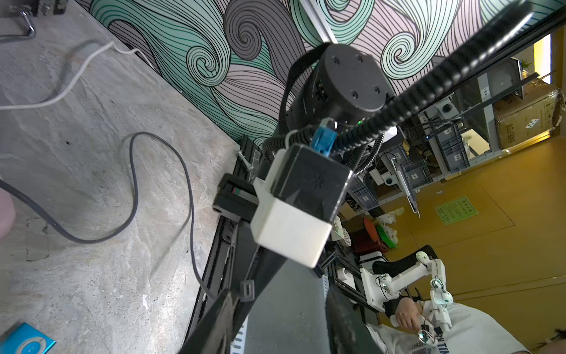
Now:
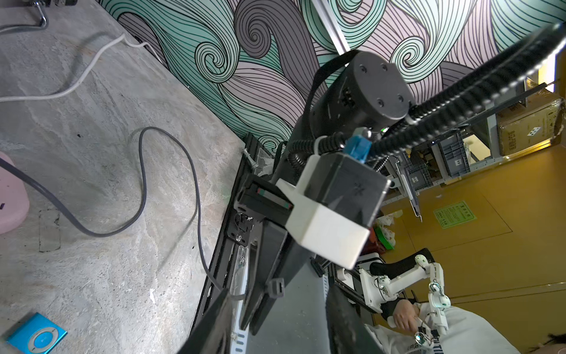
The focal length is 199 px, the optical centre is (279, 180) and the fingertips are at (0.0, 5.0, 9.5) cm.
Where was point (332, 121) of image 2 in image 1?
[308, 116]
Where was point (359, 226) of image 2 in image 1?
[320, 221]
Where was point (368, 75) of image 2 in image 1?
[341, 67]
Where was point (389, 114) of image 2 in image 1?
[363, 106]
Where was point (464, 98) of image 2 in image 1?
[426, 82]
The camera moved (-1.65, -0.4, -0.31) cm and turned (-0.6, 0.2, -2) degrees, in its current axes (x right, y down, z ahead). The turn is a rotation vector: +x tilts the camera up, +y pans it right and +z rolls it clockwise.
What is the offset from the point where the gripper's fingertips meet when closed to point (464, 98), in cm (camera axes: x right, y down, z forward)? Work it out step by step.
Match in image 1: (426, 82)
Lens distortion: small
Corrected for the turn = (426, 82) rotated by (0.6, -0.2, 2) degrees = (429, 85)
Disparity in x = 429 - 464 = -35 px
Pixels from centre = 429 - 279 = 150 px
Depth = (focal length * move right - pixels from centre * move ahead) / disparity = (199 * (-1.65) - 150 * (-0.31)) / (-35) = (-328.35 - (-46.5)) / (-35) = -281.85 / (-35) = 8.1 cm
Right of the camera: about 7.5 cm
Down from the camera: about -3.1 cm
From the fingertips = (right, down, depth) - fingertips = (7.5, -3.1, 8.1) - (0.0, 5.0, 9.5) = (7.5, -8.1, -1.4) cm
Would closing now pinch that exact spot? no
